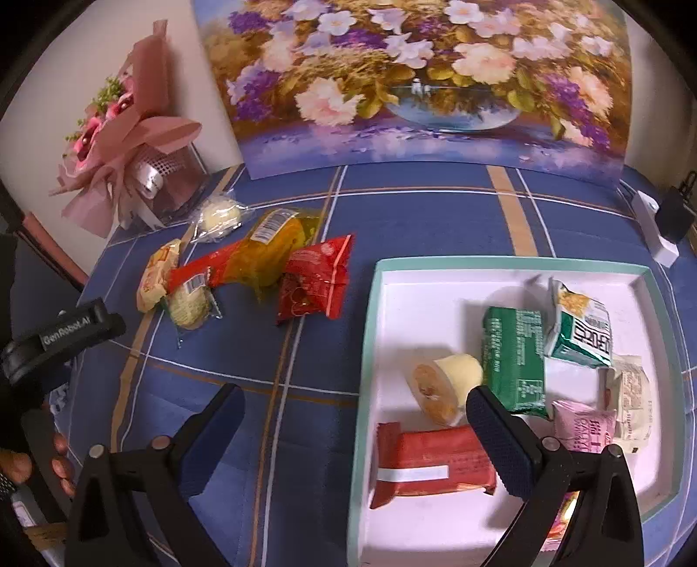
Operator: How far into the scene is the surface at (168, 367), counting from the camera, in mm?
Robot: 235 mm
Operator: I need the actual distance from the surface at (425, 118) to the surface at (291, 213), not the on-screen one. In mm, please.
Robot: 207 mm
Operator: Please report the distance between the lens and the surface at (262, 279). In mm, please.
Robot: 232 mm
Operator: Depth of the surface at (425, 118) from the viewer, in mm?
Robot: 263 mm
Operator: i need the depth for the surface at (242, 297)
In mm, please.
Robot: 257 mm
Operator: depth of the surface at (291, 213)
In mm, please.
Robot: 241 mm
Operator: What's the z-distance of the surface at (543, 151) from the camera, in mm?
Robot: 245 mm
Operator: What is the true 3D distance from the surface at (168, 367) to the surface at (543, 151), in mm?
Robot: 527 mm
